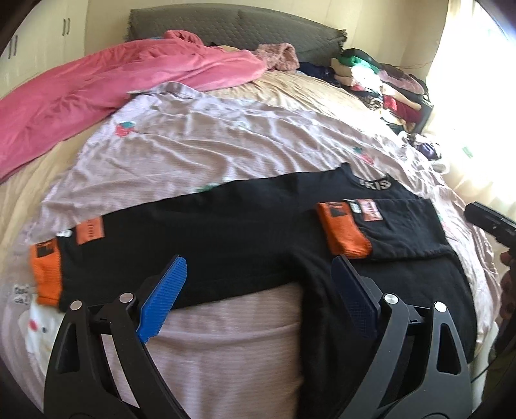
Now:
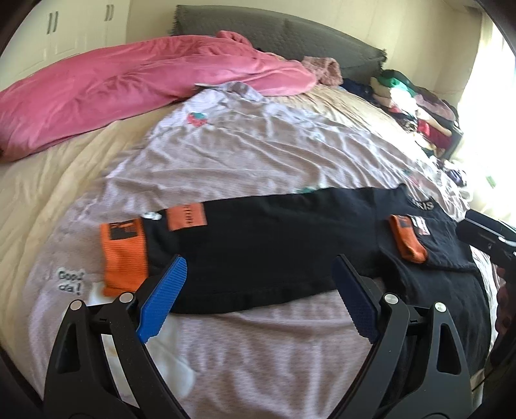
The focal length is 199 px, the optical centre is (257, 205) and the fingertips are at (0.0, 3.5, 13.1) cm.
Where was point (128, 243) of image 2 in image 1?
[48, 260]
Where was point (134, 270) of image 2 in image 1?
[53, 282]
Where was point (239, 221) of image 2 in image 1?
[128, 231]
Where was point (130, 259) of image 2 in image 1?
[50, 272]
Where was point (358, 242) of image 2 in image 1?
[258, 242]
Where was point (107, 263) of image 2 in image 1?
[37, 277]
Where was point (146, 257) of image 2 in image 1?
[61, 270]
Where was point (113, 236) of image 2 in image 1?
[39, 254]
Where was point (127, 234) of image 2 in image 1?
[47, 251]
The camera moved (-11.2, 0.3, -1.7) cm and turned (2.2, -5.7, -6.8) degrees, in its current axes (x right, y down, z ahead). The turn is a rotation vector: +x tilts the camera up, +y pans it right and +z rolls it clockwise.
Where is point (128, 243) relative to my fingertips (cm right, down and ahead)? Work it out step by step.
Match in image 1: (48, 260)
Lens distortion: too large to triangulate
Depth by eye ≈ 16.5 cm
Right of the camera ≈ -12.9 cm
Down from the camera ≈ 3.9 cm
Offset = (right, down, depth) - fingertips = (-12.9, 3.9, 16.5) - (0.0, 3.5, 13.1) = (-12.9, 0.4, 3.4) cm
Is that point where the fingertips would close? no
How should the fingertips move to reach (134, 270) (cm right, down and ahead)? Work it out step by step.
Match in image 1: (53, 282)
Lens distortion: too large to triangulate
Depth by eye ≈ 15.6 cm
Right of the camera ≈ -11.8 cm
Down from the camera ≈ 6.3 cm
Offset = (right, down, depth) - fingertips = (-11.8, 6.3, 15.6) - (0.0, 3.5, 13.1) = (-11.8, 2.8, 2.5) cm
Is that point where the fingertips would close? no
